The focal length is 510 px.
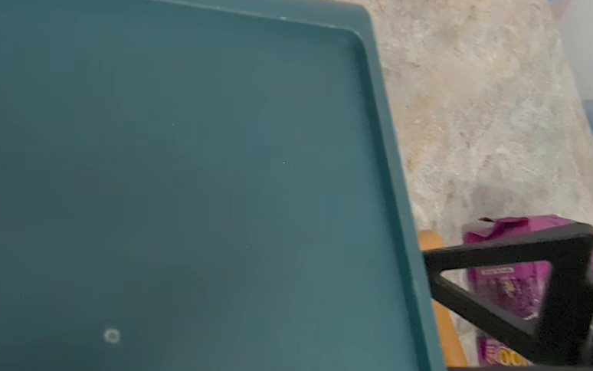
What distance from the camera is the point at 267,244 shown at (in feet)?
0.47

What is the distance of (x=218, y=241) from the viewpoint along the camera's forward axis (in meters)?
0.13

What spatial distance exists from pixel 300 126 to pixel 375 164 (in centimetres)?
3.1

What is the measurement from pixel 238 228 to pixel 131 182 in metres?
0.03

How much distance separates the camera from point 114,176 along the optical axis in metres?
0.12

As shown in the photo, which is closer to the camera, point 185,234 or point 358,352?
point 185,234

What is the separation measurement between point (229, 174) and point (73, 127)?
43 mm

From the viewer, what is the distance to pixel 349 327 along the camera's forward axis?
0.505ft

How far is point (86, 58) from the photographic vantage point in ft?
0.39

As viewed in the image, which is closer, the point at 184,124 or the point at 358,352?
the point at 184,124

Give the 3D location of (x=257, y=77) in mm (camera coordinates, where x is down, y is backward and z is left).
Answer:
(-30, -151, 12)

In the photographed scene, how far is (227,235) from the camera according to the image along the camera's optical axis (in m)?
0.14

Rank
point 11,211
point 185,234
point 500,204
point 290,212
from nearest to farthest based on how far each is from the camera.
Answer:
point 11,211 → point 185,234 → point 290,212 → point 500,204

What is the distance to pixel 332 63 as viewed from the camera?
0.565 feet

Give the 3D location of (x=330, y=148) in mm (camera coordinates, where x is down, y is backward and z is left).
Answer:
(-11, -164, -9)

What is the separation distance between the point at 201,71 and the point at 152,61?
0.01 m

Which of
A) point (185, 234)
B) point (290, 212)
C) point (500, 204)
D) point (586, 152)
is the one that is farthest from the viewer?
point (586, 152)

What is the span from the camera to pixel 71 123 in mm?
114

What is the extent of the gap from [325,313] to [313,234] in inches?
0.81

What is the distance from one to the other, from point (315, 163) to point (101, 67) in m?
0.07

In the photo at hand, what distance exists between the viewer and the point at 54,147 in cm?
11.1

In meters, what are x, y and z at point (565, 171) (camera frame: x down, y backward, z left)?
(-0.020, -0.696, -0.320)
